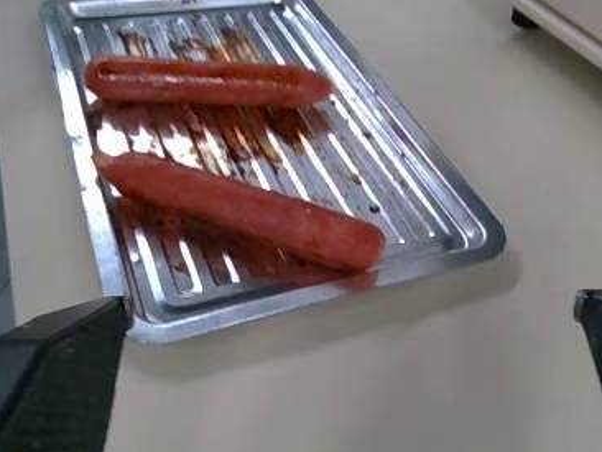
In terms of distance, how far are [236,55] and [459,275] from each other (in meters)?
0.180

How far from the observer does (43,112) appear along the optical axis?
1.052 ft

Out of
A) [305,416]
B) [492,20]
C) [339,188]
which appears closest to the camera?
[305,416]

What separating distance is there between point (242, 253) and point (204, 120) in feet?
0.296

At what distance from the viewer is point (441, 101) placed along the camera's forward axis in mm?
345

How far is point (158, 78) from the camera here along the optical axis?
0.295m

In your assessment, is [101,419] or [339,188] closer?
[101,419]

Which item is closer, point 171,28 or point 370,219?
point 370,219

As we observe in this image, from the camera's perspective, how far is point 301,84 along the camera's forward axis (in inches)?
11.99

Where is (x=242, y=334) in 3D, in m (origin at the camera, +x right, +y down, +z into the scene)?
(-0.020, 0.037, 0.222)

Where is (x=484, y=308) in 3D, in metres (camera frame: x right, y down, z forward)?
(0.067, 0.030, 0.232)

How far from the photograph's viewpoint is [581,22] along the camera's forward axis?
31.7 centimetres

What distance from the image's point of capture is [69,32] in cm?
35.1

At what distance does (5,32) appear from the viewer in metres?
0.373

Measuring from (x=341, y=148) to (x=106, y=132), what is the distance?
10.2 cm

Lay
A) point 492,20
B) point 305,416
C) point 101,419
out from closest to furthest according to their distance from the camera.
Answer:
point 101,419, point 305,416, point 492,20

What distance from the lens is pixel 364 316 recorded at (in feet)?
0.753

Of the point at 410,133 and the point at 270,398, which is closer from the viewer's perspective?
the point at 270,398

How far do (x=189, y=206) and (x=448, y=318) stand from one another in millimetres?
100

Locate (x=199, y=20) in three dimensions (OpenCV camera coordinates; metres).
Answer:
(-0.057, -0.116, 0.377)

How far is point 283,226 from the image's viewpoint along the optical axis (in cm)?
22.5

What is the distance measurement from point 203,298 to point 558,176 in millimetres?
177

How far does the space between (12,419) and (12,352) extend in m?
0.013
